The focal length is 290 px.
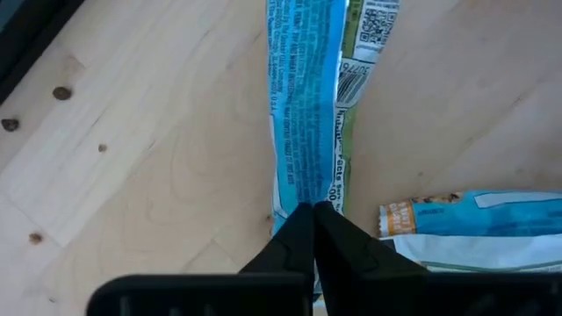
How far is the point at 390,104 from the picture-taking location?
0.380 feet

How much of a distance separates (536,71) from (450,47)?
0.034 metres

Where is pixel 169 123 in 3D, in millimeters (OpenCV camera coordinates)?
(-50, -16, 124)

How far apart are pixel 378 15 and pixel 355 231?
6.6 centimetres

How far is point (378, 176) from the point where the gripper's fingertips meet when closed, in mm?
34

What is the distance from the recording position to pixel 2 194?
13.4 cm

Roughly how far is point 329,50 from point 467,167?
3.03 inches

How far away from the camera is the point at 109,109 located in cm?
12.5

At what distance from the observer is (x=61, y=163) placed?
0.130m

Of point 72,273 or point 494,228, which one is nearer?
point 494,228

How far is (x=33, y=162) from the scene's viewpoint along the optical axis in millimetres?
131

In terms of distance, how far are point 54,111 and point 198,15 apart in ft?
0.257

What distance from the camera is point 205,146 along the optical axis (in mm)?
124

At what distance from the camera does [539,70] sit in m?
0.110

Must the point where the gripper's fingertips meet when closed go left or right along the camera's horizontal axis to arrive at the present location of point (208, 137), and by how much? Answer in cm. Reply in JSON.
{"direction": "left", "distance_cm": 4.2}

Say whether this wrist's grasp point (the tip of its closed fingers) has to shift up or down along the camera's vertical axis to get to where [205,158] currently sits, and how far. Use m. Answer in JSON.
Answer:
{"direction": "up", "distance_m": 0.020}

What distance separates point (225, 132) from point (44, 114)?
0.084 m

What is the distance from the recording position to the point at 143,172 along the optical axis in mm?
128

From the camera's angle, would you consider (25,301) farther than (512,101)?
Yes

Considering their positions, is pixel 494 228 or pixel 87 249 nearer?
pixel 494 228

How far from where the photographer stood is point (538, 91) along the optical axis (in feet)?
0.363

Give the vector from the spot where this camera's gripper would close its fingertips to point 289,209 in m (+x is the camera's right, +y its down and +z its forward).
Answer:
(-0.008, -0.001, -0.004)

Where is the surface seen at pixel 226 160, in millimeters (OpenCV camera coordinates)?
(-24, 0, 124)

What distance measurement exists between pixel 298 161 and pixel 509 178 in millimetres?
89

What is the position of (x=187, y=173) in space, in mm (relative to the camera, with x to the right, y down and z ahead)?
(-43, 5, 126)
